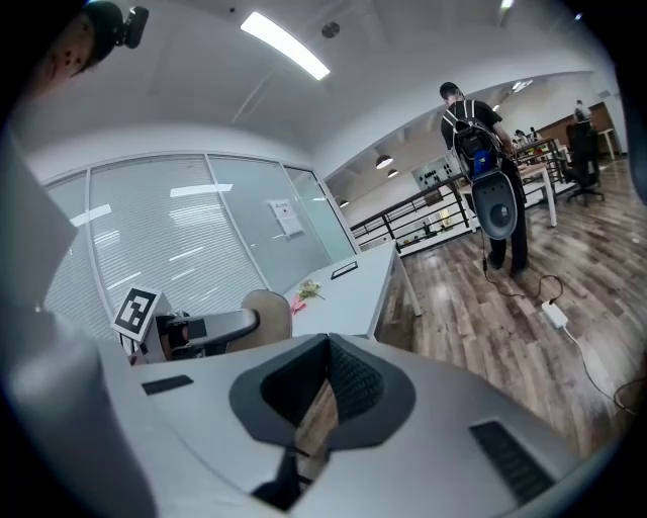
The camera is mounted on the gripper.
Q1. Find the real distance, not the image one, between the spot at (x=220, y=139) and the spot at (x=328, y=157). Give it in cm. Roughly is fine. Format: JSON
A1. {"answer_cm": 203}

Q2. Depth comparison between the spot at (x=226, y=326) and the spot at (x=270, y=239): which is farther? Format: JSON
A2. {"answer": "spot at (x=270, y=239)"}

Q3. Please estimate how far the spot at (x=226, y=326) lies from the spot at (x=191, y=193). Give it in cm. Roughly is fine. Format: JSON
A3. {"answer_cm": 145}

